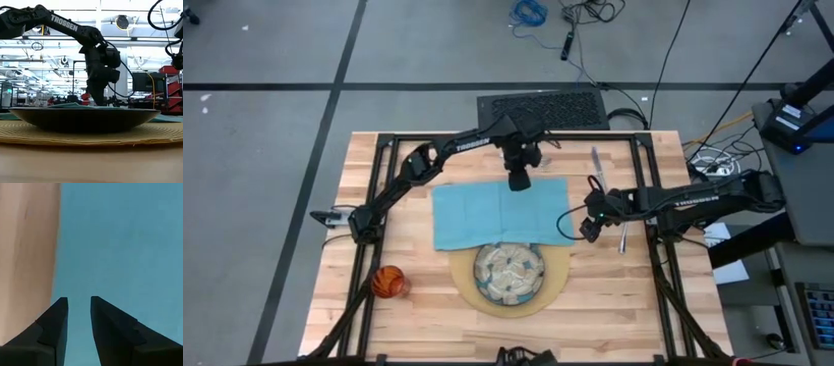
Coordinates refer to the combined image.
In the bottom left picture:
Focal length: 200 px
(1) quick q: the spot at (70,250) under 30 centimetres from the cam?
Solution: Yes
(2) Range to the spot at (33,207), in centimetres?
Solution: Around 11.9 centimetres
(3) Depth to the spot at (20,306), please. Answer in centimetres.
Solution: Around 13.1 centimetres
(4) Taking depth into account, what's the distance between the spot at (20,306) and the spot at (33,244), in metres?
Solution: Around 0.044 metres
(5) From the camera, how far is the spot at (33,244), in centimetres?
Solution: Around 12.4 centimetres
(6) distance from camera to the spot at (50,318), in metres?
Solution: Around 0.076 metres
